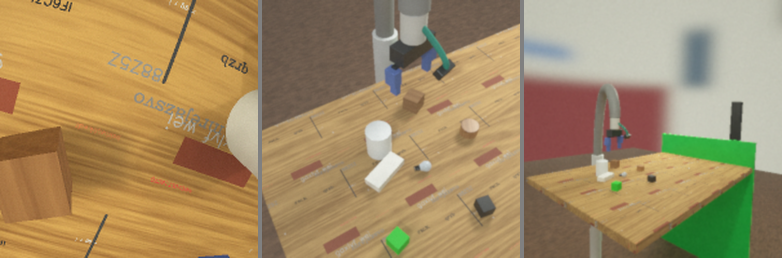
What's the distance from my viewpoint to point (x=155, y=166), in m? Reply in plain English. The camera sees point (x=155, y=166) at a depth of 0.227 meters.
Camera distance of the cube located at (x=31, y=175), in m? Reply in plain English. Relative to the camera, the cube located at (x=31, y=175) sits at a depth of 0.164 meters.
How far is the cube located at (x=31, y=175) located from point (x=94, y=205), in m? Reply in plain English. A straight line from the cube located at (x=31, y=175) to point (x=94, y=205) would be 0.081 meters long.
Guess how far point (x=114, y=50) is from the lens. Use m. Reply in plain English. Point (x=114, y=50) has a depth from the camera of 0.193 meters.
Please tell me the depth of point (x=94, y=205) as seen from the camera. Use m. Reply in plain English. The camera is separated from point (x=94, y=205) by 0.230 meters.
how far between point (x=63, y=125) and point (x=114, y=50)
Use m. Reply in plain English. The Euclidean distance from point (x=63, y=125) to point (x=114, y=50) measures 0.063 meters.
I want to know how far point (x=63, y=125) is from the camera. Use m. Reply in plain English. The estimated depth of point (x=63, y=125) from the camera is 0.204 meters.
